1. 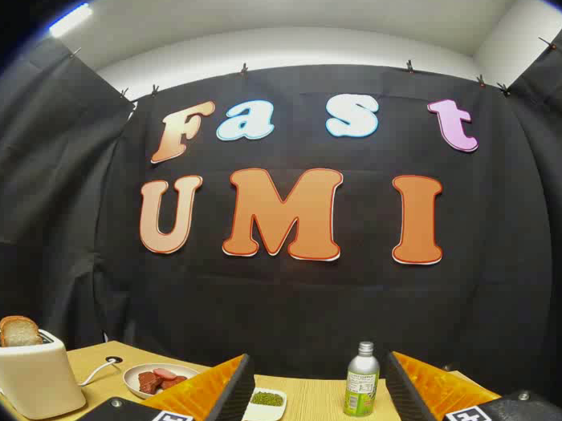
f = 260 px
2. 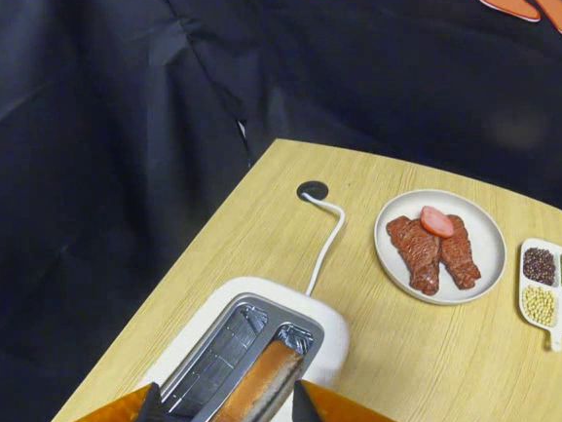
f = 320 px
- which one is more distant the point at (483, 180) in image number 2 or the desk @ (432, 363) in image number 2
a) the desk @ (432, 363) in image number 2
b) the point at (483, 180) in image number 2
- b
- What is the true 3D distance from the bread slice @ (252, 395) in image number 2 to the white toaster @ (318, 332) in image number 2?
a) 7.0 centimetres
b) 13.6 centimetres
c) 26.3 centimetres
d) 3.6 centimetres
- a
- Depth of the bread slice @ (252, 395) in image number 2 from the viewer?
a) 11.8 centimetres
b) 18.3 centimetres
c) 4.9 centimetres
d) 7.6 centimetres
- b
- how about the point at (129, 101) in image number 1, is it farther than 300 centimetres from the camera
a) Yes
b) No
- b
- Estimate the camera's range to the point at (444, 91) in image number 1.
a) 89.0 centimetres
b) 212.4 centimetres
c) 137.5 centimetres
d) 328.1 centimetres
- a
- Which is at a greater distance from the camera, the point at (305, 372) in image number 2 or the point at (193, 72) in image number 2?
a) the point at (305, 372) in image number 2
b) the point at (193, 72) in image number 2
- b
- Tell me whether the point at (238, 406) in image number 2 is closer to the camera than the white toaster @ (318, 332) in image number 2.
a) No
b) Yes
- b
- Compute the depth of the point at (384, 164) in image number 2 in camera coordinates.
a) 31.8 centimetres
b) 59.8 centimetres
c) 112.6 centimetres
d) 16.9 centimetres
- b
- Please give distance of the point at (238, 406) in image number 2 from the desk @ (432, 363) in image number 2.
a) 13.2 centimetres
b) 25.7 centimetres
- b
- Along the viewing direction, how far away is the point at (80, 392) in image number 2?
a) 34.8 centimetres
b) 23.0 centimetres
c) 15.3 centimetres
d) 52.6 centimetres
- a
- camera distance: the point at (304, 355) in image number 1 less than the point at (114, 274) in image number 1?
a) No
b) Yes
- b
